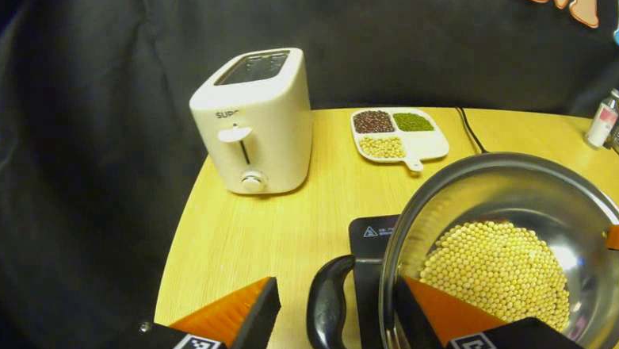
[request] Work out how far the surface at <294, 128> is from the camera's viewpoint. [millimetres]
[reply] 276
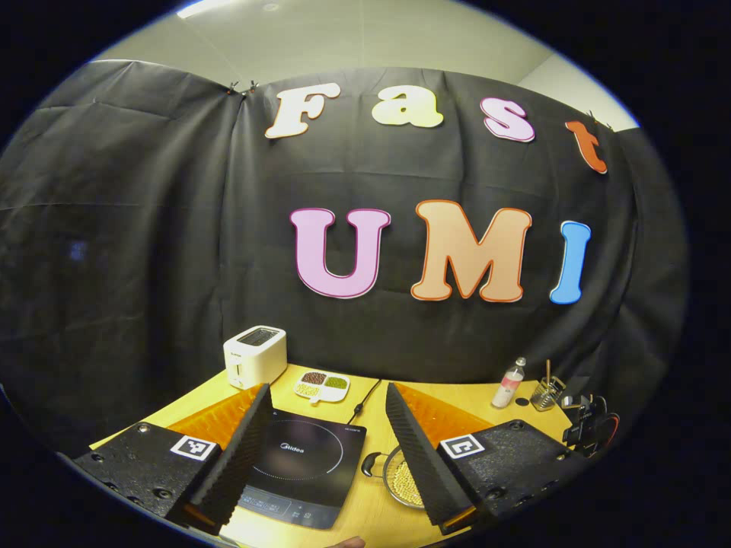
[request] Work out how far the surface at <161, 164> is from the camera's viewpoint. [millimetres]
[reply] 509
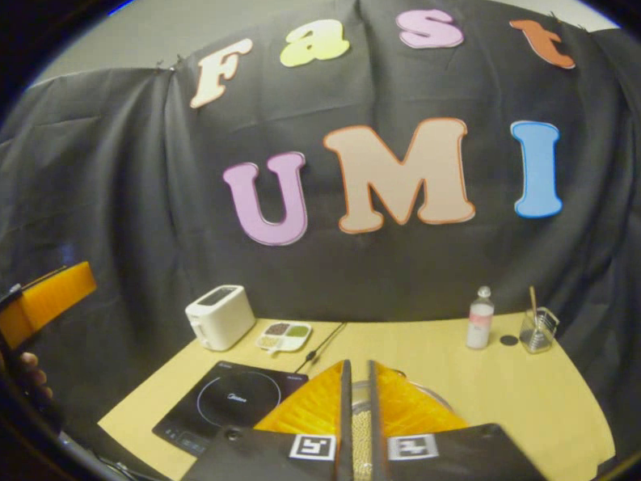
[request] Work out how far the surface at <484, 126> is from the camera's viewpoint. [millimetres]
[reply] 529
